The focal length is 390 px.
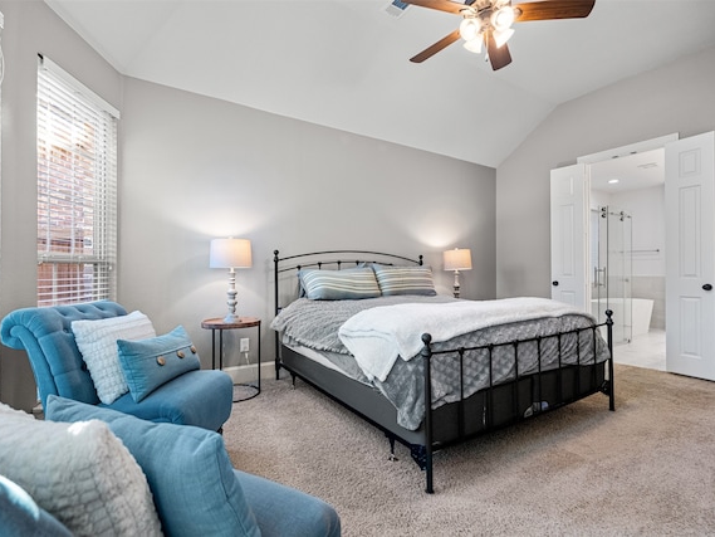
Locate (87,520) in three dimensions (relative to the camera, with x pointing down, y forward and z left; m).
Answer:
(0.35, 0.54, 0.38)

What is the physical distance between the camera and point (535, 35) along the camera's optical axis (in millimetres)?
3592

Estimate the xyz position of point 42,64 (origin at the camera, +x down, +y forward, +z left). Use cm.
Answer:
(-118, 224, 183)

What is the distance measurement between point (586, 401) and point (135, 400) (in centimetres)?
305

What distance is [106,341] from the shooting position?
1.86 meters

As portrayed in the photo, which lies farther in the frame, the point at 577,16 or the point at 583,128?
the point at 583,128

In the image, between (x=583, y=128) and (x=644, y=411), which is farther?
(x=583, y=128)

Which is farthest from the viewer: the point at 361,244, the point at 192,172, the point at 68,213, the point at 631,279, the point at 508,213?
the point at 631,279

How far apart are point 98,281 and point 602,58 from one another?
498 cm

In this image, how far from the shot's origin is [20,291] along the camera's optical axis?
2.10 metres

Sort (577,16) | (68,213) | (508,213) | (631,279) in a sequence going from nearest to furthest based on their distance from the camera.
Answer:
(577,16) → (68,213) → (508,213) → (631,279)

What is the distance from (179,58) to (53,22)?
2.96ft

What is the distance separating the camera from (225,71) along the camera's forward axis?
329 cm

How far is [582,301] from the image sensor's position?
4365 millimetres

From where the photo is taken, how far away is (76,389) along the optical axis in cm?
173

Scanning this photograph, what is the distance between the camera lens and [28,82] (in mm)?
2112

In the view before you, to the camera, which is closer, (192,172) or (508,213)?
(192,172)

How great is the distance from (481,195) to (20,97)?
485 centimetres

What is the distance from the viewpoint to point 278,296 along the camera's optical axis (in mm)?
3785

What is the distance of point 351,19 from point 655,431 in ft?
12.3

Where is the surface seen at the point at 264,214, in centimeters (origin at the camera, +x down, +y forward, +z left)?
(-52, 371, 89)

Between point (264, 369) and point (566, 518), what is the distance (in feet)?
8.93

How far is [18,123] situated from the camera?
205 cm
